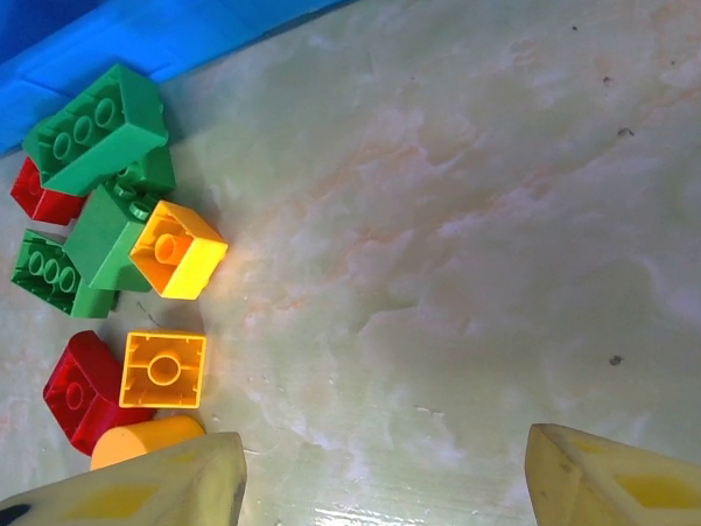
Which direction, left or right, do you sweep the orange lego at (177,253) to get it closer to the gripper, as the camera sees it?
Right.
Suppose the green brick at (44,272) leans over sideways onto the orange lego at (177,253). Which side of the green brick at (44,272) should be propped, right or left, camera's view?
Right.
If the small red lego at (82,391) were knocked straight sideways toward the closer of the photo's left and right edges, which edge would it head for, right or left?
Left.
